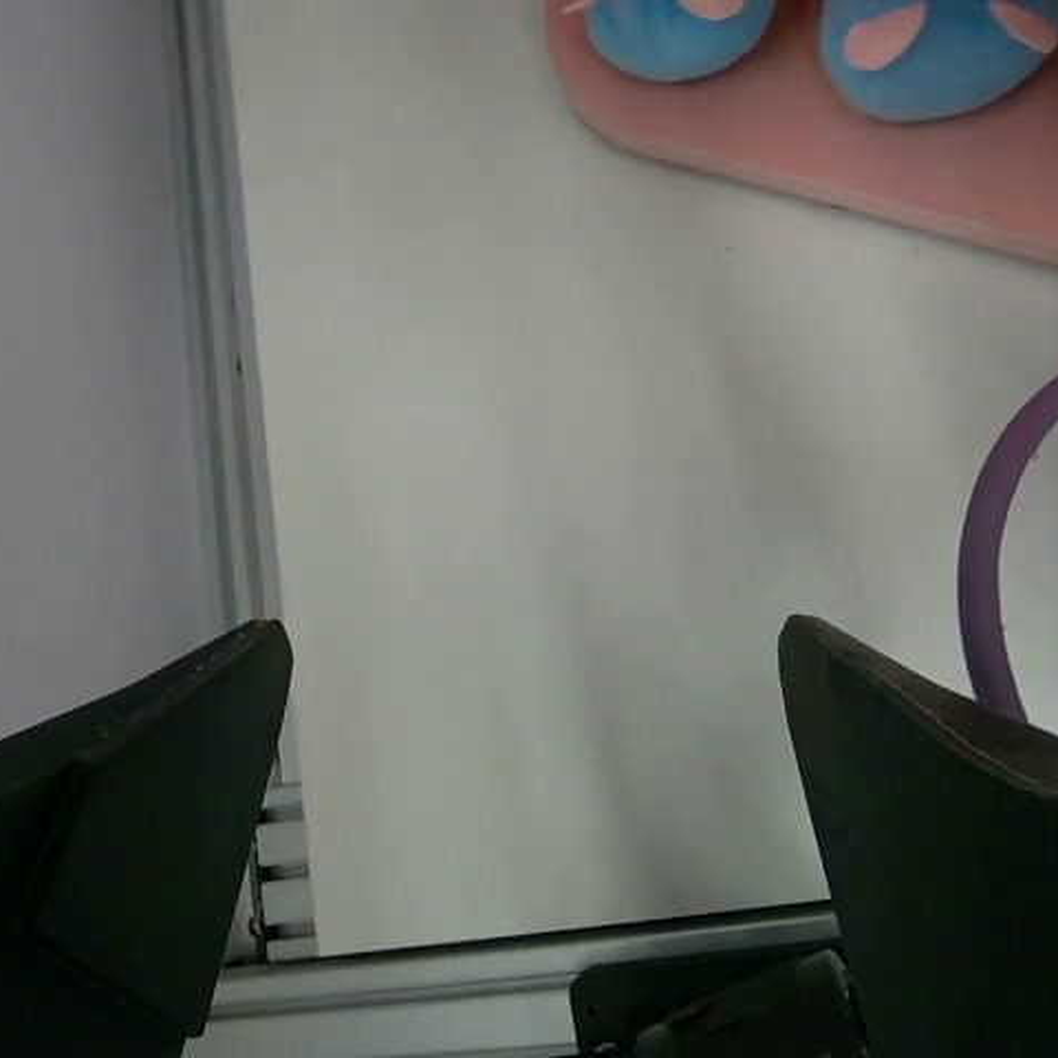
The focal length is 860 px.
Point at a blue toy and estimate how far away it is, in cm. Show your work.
Pixel: (907, 60)
Opposite edges: (823, 60), (1043, 60)
Apparent size = 1043 - 823 = 220 px
Physical size ~ 8.2 cm
Depth = focal length * physical size / apparent size = 860 * 8.2 / 220 = 32.1 cm
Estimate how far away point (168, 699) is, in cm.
10.4
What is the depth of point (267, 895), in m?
0.455
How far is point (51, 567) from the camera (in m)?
0.422
